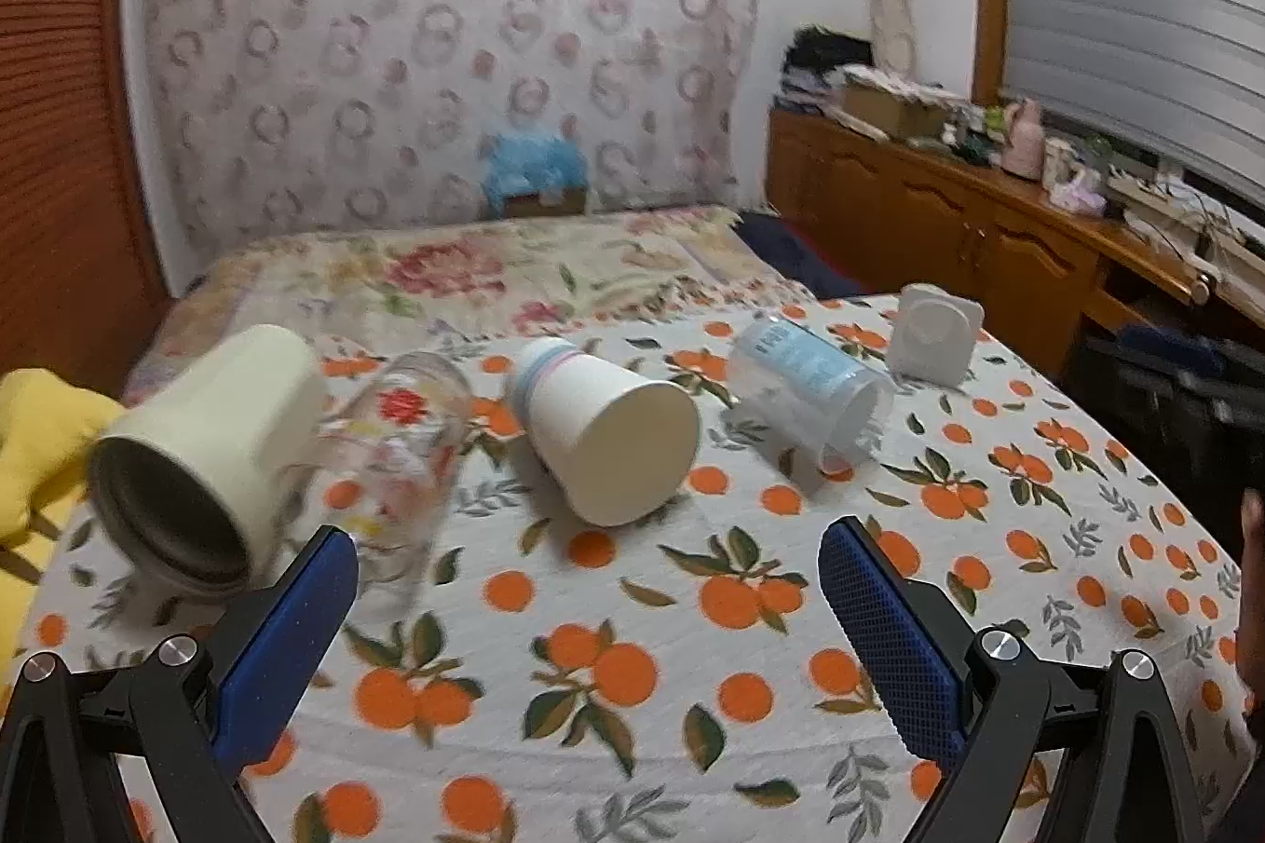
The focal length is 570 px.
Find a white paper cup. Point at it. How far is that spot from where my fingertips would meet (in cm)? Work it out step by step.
Where the fingertips would meet: at (590, 514), depth: about 13.1 cm
White paper cup: at (619, 436), depth: about 23.2 cm
Ahead = object depth - fingertip depth = 23.2 - 13.1 = 10.1 cm
Right of the fingertips: about 1.2 cm
Down from the fingertips: about -0.6 cm
Distance = sqrt(ahead^2 + right^2 + down^2) = sqrt(10.1^2 + 1.2^2 + (-0.6)^2) = 10.2 cm
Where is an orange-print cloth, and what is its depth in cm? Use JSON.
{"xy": [635, 730], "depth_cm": 17.1}
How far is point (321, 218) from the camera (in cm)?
195.3
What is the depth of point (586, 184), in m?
2.143
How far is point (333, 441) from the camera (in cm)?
21.0
